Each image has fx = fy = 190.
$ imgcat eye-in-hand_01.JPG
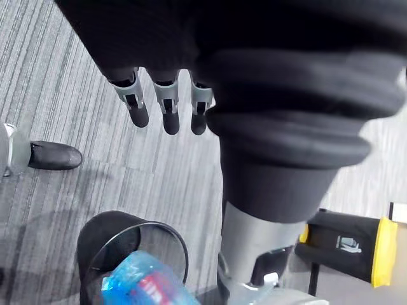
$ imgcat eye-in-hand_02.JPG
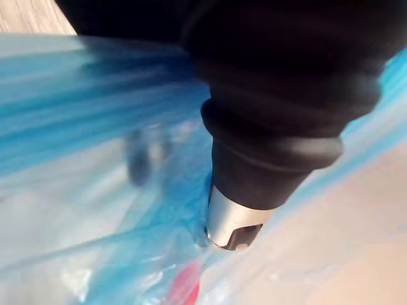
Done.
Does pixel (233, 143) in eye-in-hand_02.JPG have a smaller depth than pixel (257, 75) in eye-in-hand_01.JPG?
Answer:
nope
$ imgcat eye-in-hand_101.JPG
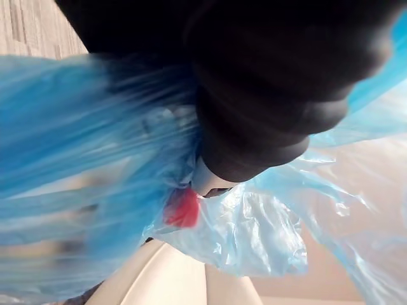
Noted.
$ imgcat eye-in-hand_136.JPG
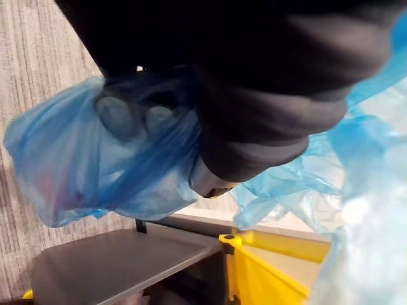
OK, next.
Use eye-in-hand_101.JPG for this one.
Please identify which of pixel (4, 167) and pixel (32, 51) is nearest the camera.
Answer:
pixel (4, 167)
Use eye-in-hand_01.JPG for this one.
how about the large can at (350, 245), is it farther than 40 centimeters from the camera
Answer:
yep
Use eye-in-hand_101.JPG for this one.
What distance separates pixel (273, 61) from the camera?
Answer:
5.7 centimeters
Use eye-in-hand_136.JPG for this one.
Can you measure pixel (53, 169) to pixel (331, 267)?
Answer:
20.6 centimeters
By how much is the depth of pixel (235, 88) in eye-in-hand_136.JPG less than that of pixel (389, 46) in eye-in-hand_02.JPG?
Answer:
4.9 centimeters
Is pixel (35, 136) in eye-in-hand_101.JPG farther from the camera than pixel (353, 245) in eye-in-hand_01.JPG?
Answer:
nope
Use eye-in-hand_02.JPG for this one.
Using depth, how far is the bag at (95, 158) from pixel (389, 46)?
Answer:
21.0 centimeters
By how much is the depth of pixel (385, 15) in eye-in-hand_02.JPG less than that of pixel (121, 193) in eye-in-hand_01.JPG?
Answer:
47.3 centimeters
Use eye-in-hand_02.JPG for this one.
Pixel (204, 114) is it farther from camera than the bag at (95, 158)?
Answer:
nope
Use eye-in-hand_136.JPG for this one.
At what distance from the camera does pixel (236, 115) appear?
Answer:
6.8 centimeters
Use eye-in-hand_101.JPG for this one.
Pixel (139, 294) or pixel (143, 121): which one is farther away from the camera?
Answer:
pixel (139, 294)
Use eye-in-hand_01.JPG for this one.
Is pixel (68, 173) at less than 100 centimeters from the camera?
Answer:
yep
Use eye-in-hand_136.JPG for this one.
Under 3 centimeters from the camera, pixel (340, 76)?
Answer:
nope
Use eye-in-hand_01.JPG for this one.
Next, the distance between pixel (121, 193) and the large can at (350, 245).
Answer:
121.7 centimeters
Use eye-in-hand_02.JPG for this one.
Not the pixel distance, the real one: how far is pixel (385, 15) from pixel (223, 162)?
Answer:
11.6 centimeters
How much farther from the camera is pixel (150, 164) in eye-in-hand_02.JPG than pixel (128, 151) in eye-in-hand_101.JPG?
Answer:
6.3 centimeters
